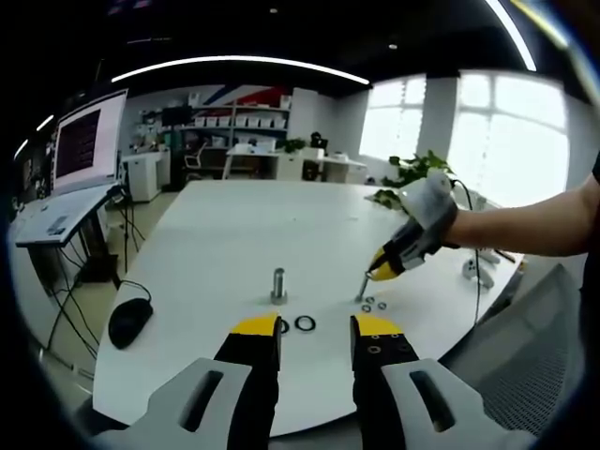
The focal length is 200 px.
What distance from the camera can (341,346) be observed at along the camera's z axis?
269 mm

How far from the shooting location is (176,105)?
140.71 inches

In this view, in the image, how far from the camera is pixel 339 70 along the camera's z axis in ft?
10.398

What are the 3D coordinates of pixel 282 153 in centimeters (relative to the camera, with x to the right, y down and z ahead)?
(-51.6, -126.7, 315.8)

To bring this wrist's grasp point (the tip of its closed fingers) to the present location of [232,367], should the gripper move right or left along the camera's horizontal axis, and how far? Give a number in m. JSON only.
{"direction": "left", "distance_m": 0.028}

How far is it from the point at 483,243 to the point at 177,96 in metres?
6.197

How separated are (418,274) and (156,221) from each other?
278.3 centimetres

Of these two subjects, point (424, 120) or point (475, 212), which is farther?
point (424, 120)

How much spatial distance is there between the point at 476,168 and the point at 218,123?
17.943 ft

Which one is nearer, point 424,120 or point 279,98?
point 424,120

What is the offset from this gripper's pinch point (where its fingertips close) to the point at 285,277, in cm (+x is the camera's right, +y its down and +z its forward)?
(-5.6, 5.4, 28.3)

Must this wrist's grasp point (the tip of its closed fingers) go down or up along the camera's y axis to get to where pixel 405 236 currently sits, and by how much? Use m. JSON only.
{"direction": "up", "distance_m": 0.036}

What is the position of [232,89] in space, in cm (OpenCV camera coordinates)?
(-220.3, -380.8, 412.8)

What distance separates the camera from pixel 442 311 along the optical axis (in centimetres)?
34.5

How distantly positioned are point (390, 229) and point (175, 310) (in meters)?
0.731

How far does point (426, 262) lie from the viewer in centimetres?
53.7

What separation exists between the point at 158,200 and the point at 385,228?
351.4cm

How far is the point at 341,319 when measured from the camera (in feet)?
1.061

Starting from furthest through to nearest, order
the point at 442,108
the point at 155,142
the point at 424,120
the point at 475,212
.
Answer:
the point at 155,142
the point at 424,120
the point at 442,108
the point at 475,212

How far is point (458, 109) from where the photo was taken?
184.3 centimetres

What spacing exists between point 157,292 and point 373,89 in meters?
4.998

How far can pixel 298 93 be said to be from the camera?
182.65 inches

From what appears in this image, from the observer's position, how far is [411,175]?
0.929 meters

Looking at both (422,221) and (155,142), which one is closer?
(422,221)

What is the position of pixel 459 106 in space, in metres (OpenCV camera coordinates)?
(2.071, -1.722, 1.813)

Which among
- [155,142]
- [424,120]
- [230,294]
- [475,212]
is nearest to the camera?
[475,212]

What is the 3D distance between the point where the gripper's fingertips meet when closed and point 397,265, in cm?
21.6
